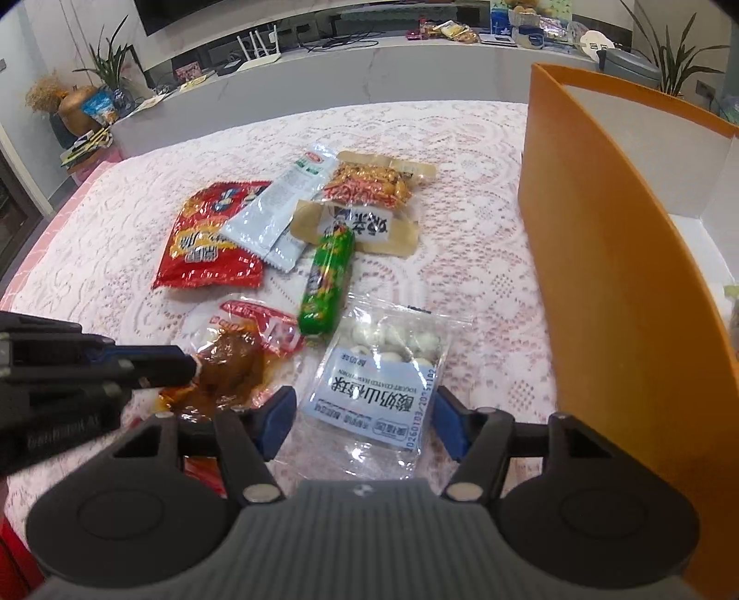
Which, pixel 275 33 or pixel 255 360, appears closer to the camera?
pixel 255 360

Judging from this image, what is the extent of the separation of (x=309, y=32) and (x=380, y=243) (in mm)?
1566

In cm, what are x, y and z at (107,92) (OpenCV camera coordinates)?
(-146.0, -125.0, 124.4)

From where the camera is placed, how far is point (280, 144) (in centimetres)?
36.7

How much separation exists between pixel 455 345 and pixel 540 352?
1.91 inches

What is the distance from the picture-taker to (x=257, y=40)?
117.3 cm

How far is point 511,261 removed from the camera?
21.0 cm

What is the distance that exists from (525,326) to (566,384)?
0.046 metres

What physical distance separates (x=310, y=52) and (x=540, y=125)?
1420mm

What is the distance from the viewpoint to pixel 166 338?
219 millimetres

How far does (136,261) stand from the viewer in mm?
283

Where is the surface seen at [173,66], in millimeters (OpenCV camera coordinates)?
(-1068, -1380, 1352)

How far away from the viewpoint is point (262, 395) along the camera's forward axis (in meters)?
0.180

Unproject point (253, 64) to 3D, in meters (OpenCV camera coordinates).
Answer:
(-0.482, -1.079, 1.173)

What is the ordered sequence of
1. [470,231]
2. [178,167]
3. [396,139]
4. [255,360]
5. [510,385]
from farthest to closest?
[178,167] → [396,139] → [470,231] → [255,360] → [510,385]

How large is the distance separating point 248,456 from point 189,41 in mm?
2022

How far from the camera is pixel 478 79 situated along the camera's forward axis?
1.086m

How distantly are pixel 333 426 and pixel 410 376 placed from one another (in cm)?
3.8

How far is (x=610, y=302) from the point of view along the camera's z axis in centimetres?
10.4

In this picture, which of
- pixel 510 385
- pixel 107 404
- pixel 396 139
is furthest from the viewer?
pixel 396 139

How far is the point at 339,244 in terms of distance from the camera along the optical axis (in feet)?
0.716

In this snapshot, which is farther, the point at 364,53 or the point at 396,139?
the point at 364,53

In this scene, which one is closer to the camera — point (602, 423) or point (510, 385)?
point (602, 423)
